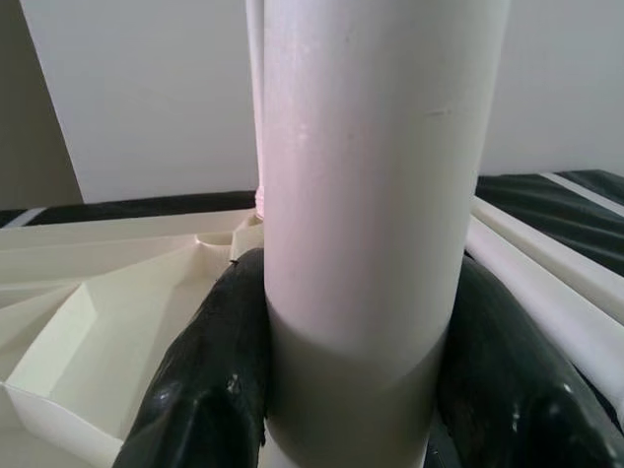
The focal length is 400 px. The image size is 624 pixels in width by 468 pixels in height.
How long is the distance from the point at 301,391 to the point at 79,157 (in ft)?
2.025

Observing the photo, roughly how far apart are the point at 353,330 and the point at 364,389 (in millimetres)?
11

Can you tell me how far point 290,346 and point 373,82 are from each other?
0.142 ft

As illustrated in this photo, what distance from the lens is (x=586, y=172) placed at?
1.803 feet

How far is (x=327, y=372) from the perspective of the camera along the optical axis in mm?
65

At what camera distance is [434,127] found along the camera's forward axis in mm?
55

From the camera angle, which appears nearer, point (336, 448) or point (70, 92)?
point (336, 448)

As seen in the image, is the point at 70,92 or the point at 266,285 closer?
the point at 266,285

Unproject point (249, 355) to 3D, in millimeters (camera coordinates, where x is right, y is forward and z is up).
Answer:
(-10, 60, -18)

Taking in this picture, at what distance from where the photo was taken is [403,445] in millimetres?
72

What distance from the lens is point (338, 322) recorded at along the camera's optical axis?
0.200 ft

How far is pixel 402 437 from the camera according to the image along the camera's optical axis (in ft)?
0.232

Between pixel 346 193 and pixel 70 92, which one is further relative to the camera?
pixel 70 92

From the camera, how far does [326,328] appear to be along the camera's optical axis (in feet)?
0.203

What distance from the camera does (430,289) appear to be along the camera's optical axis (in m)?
0.061

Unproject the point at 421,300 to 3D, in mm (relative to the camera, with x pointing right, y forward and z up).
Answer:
(17, 61, -10)

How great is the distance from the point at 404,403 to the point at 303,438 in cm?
2.0

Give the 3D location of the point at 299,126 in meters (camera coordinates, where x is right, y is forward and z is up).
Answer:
(-0.002, 0.058, 0.016)

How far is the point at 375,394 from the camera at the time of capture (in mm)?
65

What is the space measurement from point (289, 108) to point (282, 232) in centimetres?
1.9
